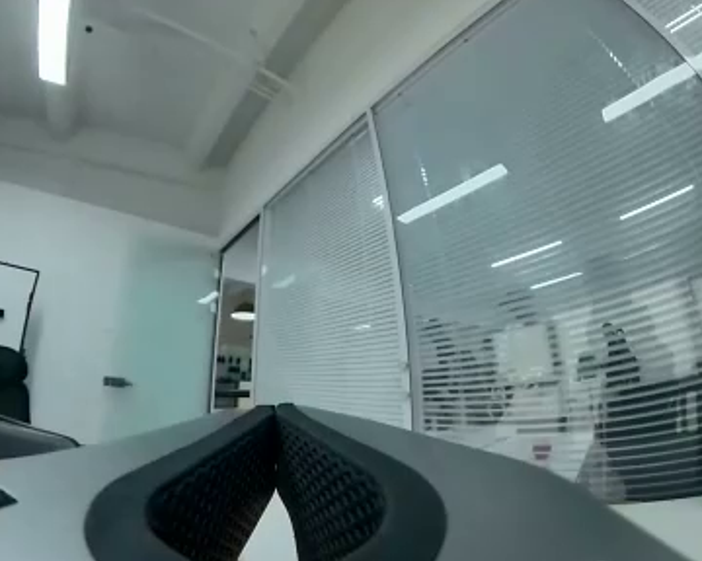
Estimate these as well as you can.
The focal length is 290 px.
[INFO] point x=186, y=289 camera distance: 2.29 metres
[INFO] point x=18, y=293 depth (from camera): 1.21 metres
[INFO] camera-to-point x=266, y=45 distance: 1.67 metres
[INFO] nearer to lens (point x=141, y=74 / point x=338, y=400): Point x=338, y=400
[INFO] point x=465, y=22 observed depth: 0.96 metres
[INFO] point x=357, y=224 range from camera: 1.31 metres
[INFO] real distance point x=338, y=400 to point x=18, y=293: 2.16 metres
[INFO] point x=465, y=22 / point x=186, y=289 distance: 2.60 metres
